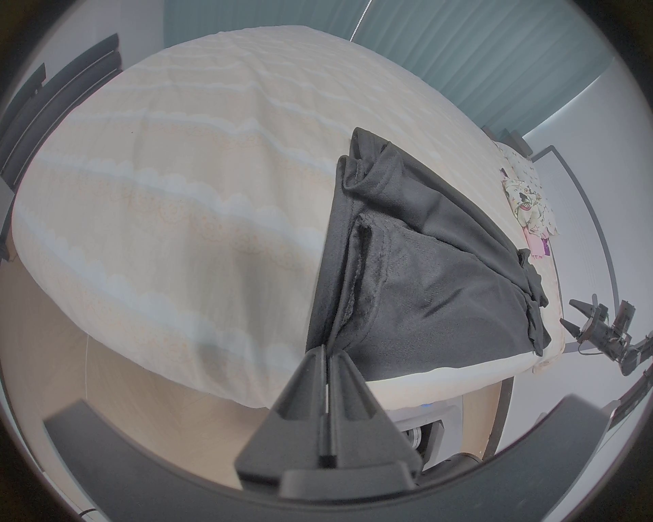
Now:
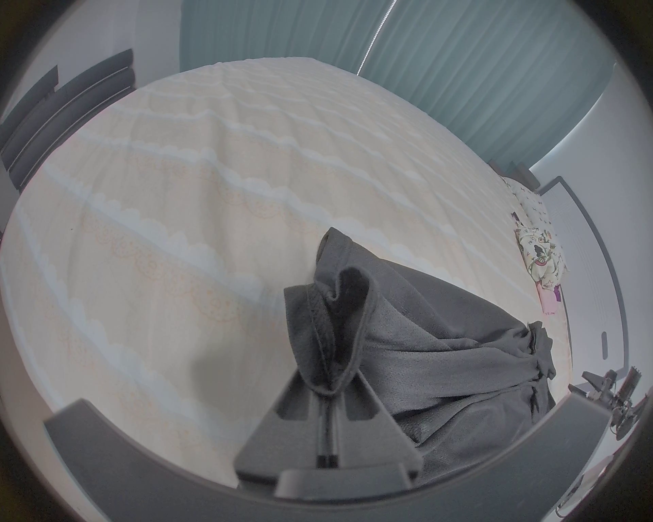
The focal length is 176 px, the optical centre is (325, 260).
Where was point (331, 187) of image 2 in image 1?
[345, 113]
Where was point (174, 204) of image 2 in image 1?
[237, 112]
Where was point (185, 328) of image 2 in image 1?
[259, 170]
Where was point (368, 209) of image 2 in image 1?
[372, 129]
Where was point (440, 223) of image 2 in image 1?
[428, 149]
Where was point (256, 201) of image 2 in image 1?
[296, 114]
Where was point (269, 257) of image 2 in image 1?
[312, 142]
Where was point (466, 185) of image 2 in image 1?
[453, 135]
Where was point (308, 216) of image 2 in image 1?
[333, 126]
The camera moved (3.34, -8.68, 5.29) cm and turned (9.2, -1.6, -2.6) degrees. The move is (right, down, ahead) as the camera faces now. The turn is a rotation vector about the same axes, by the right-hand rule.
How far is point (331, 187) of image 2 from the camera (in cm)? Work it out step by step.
Same point in image 1: (345, 113)
Lens distortion: too large to triangulate
Depth by eye ~ 15.9 cm
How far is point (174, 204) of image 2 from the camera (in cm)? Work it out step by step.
Same point in image 1: (237, 112)
Lens distortion: too large to triangulate
Depth by eye ~ 10.1 cm
